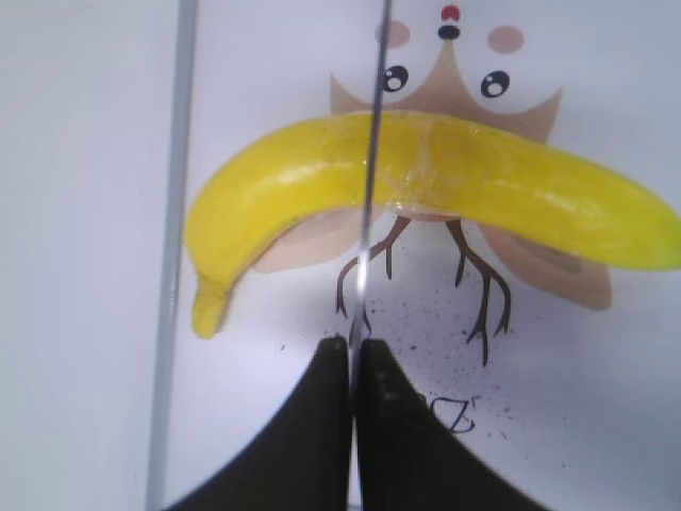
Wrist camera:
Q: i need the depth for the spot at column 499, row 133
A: Around 17.7 cm.
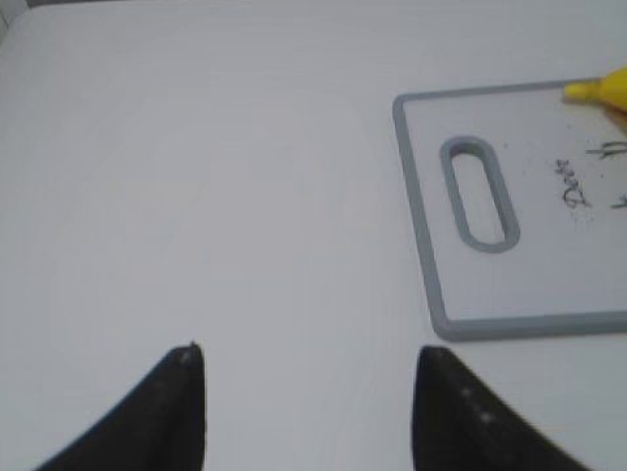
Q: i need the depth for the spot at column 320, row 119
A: Around 53.1 cm.
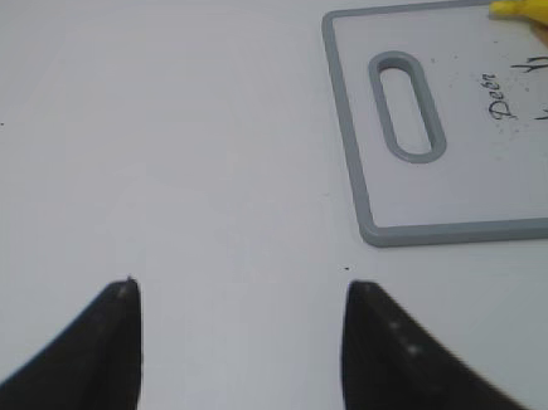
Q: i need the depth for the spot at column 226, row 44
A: Around 50.8 cm.
